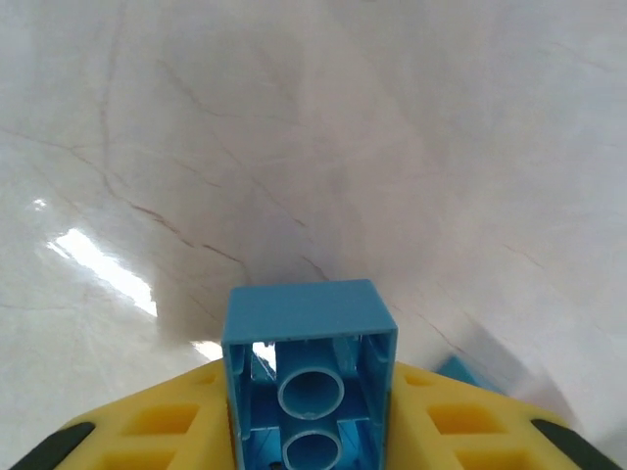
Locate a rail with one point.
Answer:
No rail in view, so I can't say.
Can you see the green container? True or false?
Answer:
False.
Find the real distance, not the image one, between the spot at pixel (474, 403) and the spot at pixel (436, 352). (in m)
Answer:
Roughly 0.050 metres.
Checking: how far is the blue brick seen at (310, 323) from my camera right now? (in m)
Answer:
Roughly 0.071 metres.
